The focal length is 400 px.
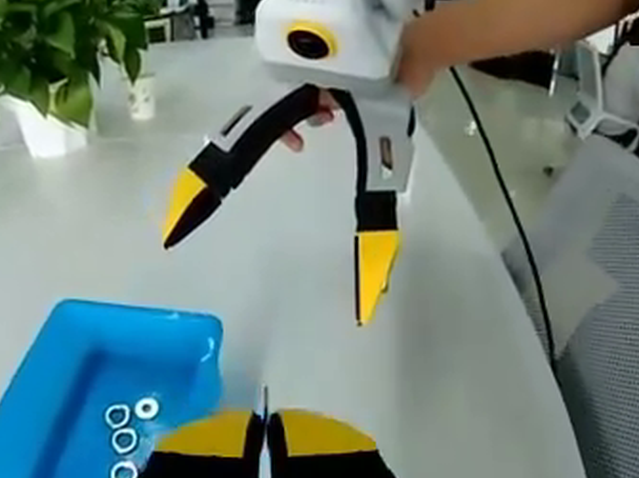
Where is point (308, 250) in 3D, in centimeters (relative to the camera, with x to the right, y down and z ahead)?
(-1.1, 1.1, 38.3)

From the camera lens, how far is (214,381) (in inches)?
9.16

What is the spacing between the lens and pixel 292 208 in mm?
443

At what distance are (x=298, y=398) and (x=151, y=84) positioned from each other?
2.074ft

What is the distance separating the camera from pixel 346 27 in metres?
0.171

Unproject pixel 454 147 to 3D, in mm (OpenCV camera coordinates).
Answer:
(926, -604, 2569)

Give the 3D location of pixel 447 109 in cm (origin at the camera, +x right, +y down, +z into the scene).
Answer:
(112.2, -109.2, 322.2)

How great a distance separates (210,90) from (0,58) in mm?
499

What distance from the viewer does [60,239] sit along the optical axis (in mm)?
376

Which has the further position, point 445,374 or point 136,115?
point 136,115

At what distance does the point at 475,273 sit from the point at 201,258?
26.1 centimetres

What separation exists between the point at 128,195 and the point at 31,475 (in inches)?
14.14

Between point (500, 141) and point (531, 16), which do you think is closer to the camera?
point (531, 16)

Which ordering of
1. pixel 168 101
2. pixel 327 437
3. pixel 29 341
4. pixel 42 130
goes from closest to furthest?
pixel 327 437 → pixel 29 341 → pixel 42 130 → pixel 168 101

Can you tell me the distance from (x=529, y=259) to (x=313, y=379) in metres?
0.251

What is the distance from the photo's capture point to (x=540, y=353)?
0.940ft

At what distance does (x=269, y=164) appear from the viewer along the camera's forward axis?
1.740 ft

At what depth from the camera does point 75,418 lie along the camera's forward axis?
0.704 feet

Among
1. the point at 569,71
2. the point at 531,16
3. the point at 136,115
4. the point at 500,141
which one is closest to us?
the point at 531,16

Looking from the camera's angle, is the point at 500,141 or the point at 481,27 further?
the point at 500,141

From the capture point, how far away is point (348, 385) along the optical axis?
0.868ft

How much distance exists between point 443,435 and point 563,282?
0.623 ft

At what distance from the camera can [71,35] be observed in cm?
37.8
